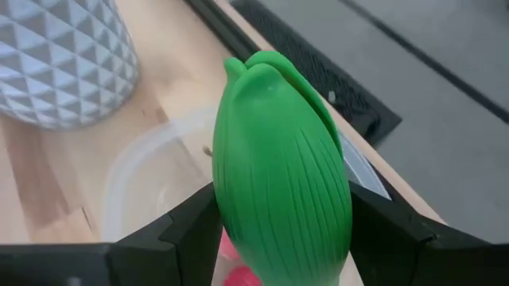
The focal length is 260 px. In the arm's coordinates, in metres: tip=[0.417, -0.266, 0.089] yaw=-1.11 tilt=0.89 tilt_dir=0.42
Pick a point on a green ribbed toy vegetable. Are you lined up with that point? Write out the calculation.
Green ribbed toy vegetable: pixel (278, 175)
Going straight down, the gripper lands at: (280, 189)
Offset right in the image: about -0.006 m
Offset up in the image: about -0.009 m (as if seen from straight overhead; perspective puts the point's pixel above the landing spot)
Image right, in the arm's axes = (cos(yaw), sin(yaw)) = (cos(-1.11), sin(-1.11)) = (0.445, -0.896)
Image up, in the arm's axes = (-sin(yaw), cos(yaw)) = (0.896, 0.445)
Move = offset right * image right + offset up * image up = -0.006 * (0.445, -0.896) + (-0.009) * (0.896, 0.445) = (-0.011, 0.001) m
New position = tip + move = (0.417, -0.266) + (-0.011, 0.001) = (0.406, -0.265) m
Length of the move = sqrt((-0.011)^2 + 0.001^2) = 0.011 m
Lined up (within 0.02 m)? 0.011 < 0.02, so yes
